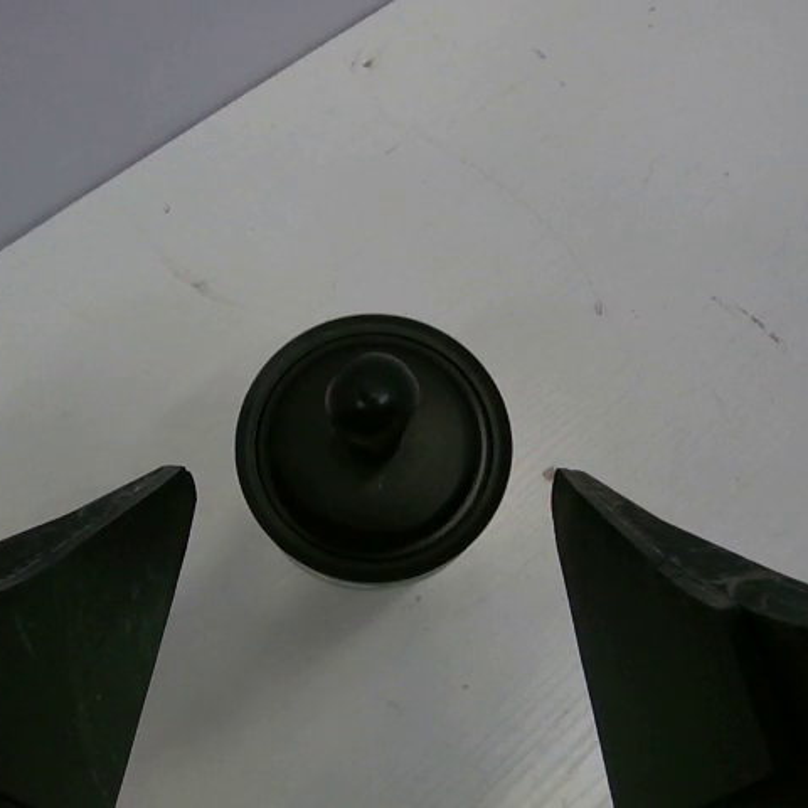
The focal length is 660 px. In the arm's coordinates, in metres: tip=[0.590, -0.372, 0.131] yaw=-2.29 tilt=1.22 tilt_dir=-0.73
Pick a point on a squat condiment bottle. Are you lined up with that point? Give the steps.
Squat condiment bottle: pixel (374, 445)
Spot straight below the gripper: (369, 484)
Gap right in the image ≈ 0.002 m
Gap up in the image ≈ 0.001 m
Image right, in the arm's axes = (cos(yaw), sin(yaw)) = (cos(-2.29), sin(-2.29)) = (-0.659, -0.752)
Image up, in the arm's axes = (-sin(yaw), cos(yaw)) = (0.752, -0.659)
Move = gap right × image right + gap up × image up = 0.002 × (-0.659, -0.752) + 0.001 × (0.752, -0.659) = (-0.001, -0.002) m
Goal = tip + move = (0.590, -0.372) + (-0.001, -0.002) = (0.589, -0.374) m
Distance to move = √((-0.001)² + (-0.002)²) = 0.002 m
Lined up (within 0.02 m)? 0.002 < 0.02, so yes
